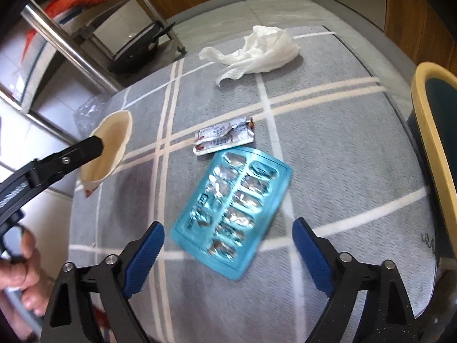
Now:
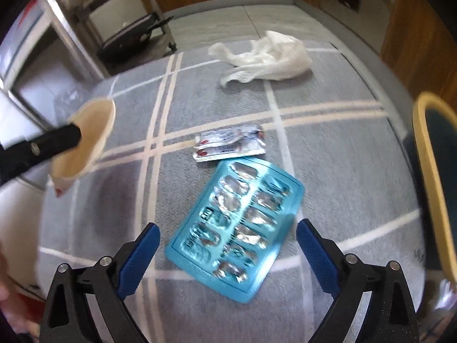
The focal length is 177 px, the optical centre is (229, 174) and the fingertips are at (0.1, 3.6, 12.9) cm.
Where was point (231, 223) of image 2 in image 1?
[222, 206]
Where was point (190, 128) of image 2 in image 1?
[192, 127]
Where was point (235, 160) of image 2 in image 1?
[227, 150]
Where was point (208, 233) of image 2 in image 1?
[204, 216]
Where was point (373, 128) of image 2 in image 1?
[368, 105]
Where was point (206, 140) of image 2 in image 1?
[202, 136]
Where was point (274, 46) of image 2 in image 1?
[259, 40]
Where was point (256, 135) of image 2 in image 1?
[246, 126]
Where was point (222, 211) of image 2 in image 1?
[215, 196]
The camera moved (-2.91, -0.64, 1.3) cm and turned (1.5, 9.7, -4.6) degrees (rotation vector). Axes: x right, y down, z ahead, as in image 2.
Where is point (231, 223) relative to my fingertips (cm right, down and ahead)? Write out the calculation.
In image 1: (222, 206)
Lens distortion: small
Corrected for the turn = (222, 206) rotated by (-1.5, -9.7, 4.6) degrees = (189, 210)
Parallax in x = 189 − 231 = -42 px
Pixels from centre = 189 − 229 = -40 px
Depth = (focal length × move right − pixels from centre × move ahead) / parallax = (177 × (-2.91) − (-40) × 1.3) / (-42) = (-515.07 − (-52)) / (-42) = -463.07 / (-42) = 11.0 cm
Right of the camera = (x − centre x) × depth / focal length = (231 − 229) × 11.0 / 177 = 0.1 cm
Down from the camera = (y − centre y) × depth / focal length = (223 − 174) × 11.0 / 177 = 3.0 cm
Offset = (right, down, depth) − fingertips = (0.1, 3.0, 11.0) − (0.1, 3.6, 12.9) = (0.0, -0.6, -1.9) cm
If I closed now, would that point be between the fingertips? maybe
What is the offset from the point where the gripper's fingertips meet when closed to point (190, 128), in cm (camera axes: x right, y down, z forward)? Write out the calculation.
In image 1: (192, 127)
Lens distortion: small
Corrected for the turn = (192, 127) rotated by (-1.5, -9.7, 4.6) degrees = (164, 126)
Parallax in x = 164 − 190 = -26 px
Pixels from centre = 164 − 229 = -65 px
Depth = (focal length × move right − pixels from centre × move ahead) / parallax = (177 × (-2.91) − (-65) × 1.3) / (-26) = (-515.07 − (-84.5)) / (-26) = -430.57 / (-26) = 16.6 cm
Right of the camera ≈ -3.7 cm
Down from the camera ≈ -4.5 cm
Offset = (right, down, depth) − fingertips = (-3.7, -4.5, 16.6) − (0.1, 3.6, 12.9) = (-3.8, -8.1, 3.7) cm
If I closed now, would that point be between the fingertips? no
